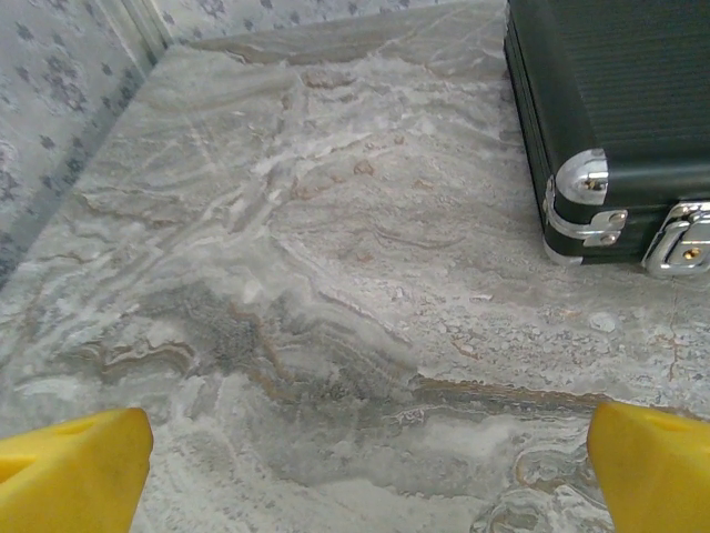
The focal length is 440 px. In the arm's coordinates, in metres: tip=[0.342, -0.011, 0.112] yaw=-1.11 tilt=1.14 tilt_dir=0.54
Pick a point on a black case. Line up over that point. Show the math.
Black case: pixel (610, 74)
Going straight down, the gripper lands at: (407, 514)
Error right in the image ~ 0.109 m
Error up in the image ~ 0.158 m
Image right, in the arm's axes = (cos(yaw), sin(yaw)) = (cos(-1.11), sin(-1.11)) = (0.445, -0.896)
Image up, in the arm's axes = (-sin(yaw), cos(yaw)) = (0.896, 0.445)
Move = error right * image right + error up * image up = 0.109 * (0.445, -0.896) + 0.158 * (0.896, 0.445) = (0.190, -0.027) m
New position = tip + move = (0.342, -0.011) + (0.190, -0.027) = (0.532, -0.038) m
Distance to move = sqrt(0.190**2 + (-0.027)**2) = 0.192 m
Already lined up (within 0.02 m)? 0.192 >= 0.02, so no
